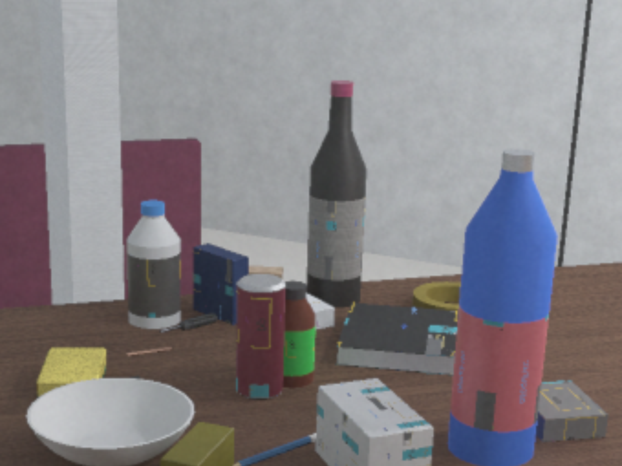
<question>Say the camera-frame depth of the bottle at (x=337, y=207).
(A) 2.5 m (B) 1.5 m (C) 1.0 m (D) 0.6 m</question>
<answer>(B)</answer>
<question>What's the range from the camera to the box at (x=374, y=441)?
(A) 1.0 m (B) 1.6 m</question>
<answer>(A)</answer>
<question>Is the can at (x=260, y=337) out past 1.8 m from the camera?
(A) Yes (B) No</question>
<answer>(B)</answer>
